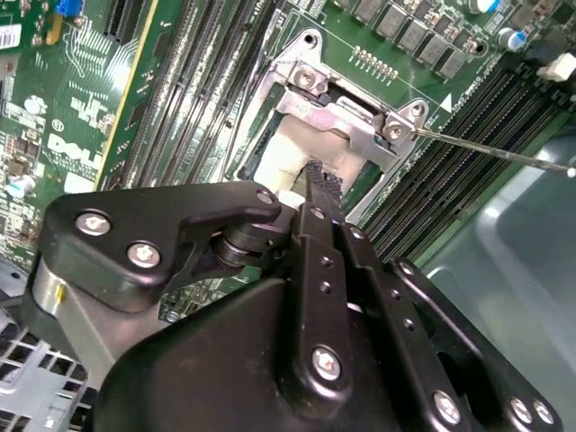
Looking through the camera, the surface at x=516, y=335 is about 0.142 m away.
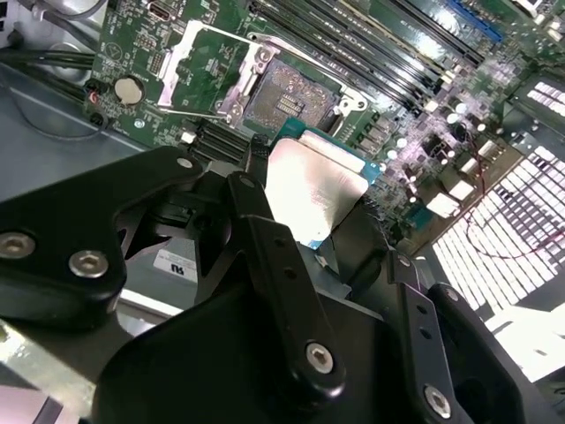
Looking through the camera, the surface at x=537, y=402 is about 0.081 m away.
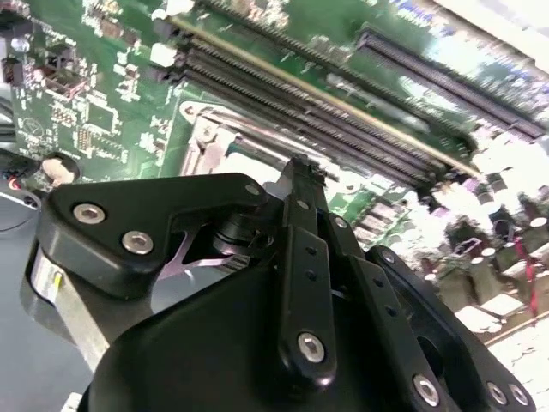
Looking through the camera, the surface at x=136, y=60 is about 0.162 m away.
